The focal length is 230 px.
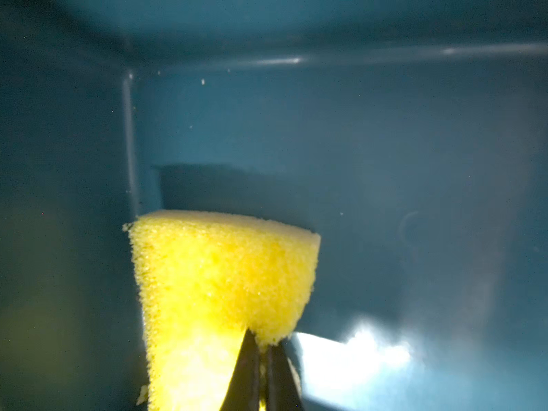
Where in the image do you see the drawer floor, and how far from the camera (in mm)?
(409, 160), 78 mm

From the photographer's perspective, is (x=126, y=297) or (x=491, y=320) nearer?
(x=491, y=320)

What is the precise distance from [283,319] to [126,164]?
9.6cm

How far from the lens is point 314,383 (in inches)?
4.05

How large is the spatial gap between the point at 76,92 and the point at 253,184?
0.243 ft

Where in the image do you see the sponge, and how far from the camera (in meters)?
(221, 271), 0.087 meters

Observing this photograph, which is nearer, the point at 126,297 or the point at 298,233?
the point at 298,233

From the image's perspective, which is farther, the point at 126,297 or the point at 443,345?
the point at 126,297

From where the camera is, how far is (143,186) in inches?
4.34

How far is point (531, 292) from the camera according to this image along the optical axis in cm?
7.5

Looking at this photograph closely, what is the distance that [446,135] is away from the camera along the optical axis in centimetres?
7.4

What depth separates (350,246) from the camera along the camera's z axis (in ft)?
0.290

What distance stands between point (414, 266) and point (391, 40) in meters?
0.070

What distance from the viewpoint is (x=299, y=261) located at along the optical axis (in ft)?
0.272

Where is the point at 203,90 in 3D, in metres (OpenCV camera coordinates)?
(-0.029, -0.044, 0.094)

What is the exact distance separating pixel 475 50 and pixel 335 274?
0.259 feet

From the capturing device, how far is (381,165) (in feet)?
0.266

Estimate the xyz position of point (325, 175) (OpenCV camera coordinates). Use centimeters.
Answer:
(1.9, -1.0, 8.7)

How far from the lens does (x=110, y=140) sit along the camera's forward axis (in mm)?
99
